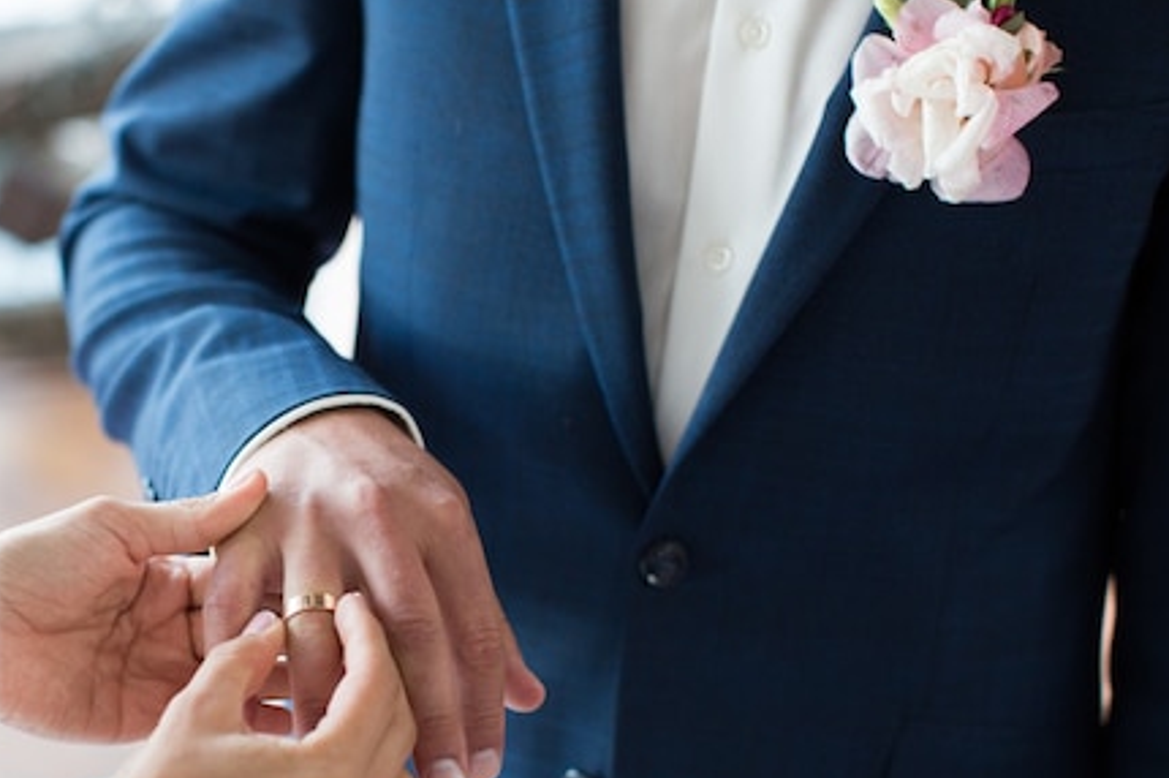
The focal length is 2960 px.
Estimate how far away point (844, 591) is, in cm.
137.3
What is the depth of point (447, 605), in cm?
129.4
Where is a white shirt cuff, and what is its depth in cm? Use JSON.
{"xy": [311, 412], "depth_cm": 135.3}
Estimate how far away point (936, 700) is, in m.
1.39
